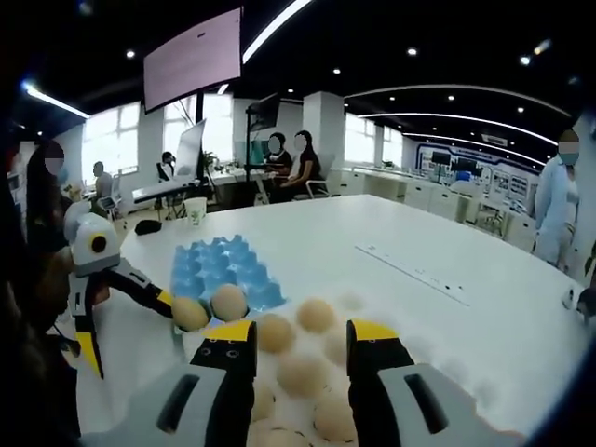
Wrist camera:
Please report the distance between the lens and point (288, 180).
Answer:
2354 millimeters
Could you work out the distance between point (366, 136) and point (233, 335)?
Answer:
6517 millimeters
Estimate the distance from the camera to point (332, 324).
Answer:
179 millimeters
